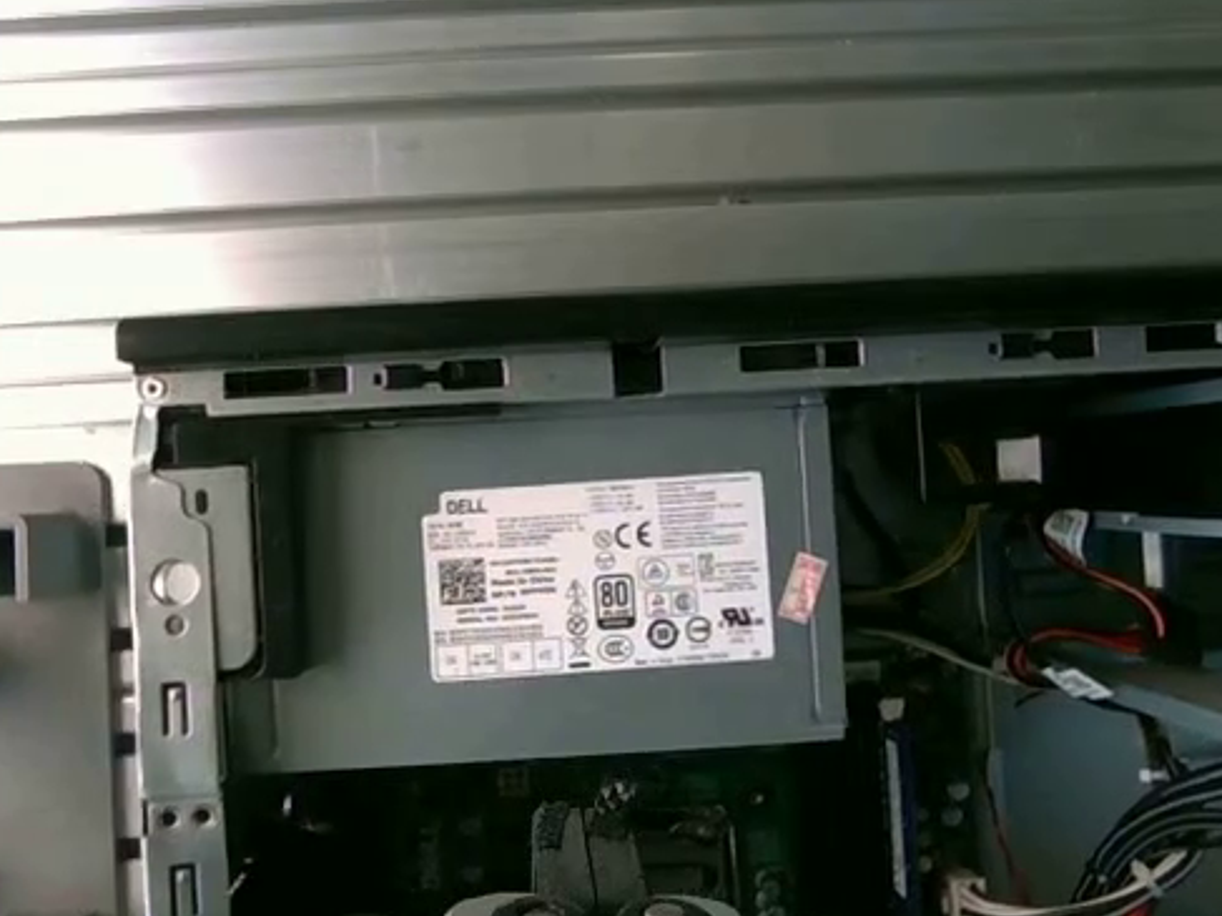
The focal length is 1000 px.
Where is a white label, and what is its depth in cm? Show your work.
Position in the image: (611, 573)
Endpoints: (428, 589), (766, 566)
Size in pixels = sqrt((766 - 428)^2 + (589 - 566)^2) = 339 px
True size: about 7.6 cm
Depth = focal length * true size / size in pixels = 1000 * 7.6 / 339 = 22.4 cm
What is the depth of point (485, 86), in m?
0.39
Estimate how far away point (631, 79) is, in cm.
38.6
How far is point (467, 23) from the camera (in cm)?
38.6
